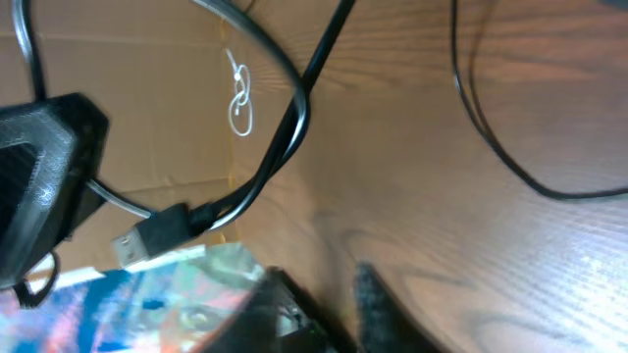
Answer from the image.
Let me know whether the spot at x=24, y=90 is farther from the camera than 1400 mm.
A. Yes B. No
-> B. No
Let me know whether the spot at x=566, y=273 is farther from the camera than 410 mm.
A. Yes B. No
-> B. No
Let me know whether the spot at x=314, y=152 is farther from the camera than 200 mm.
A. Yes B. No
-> A. Yes
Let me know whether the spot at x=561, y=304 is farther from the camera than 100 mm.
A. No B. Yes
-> B. Yes
